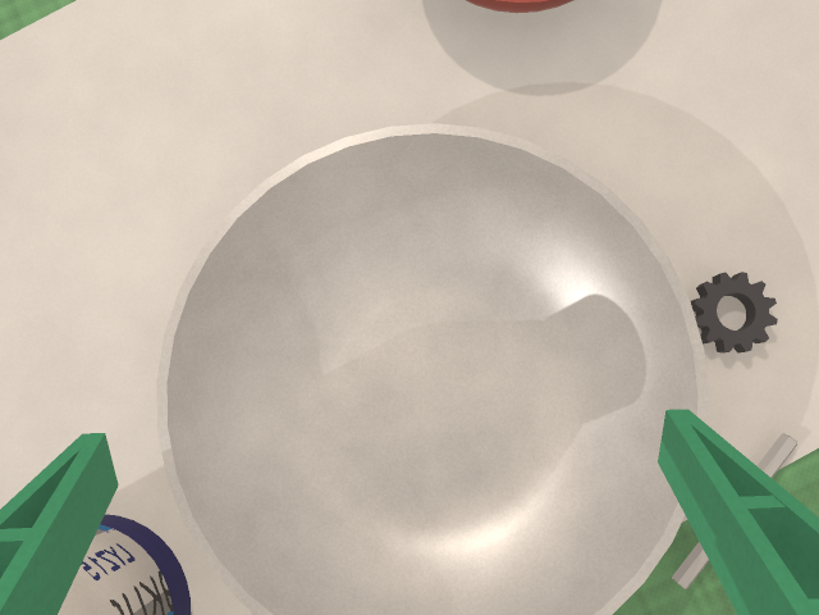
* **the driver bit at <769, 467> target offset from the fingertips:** Right: 11.8 centimetres, down: 8.3 centimetres and forward: 9.5 centimetres
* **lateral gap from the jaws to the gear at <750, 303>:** Right: 11.6 centimetres
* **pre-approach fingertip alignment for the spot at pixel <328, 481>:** Left: 1.9 centimetres and down: 9.0 centimetres
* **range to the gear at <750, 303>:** 23.1 centimetres
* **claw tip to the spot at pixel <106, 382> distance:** 17.4 centimetres
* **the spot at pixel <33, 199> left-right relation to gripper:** Left
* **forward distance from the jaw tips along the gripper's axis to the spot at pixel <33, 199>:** 16.6 centimetres
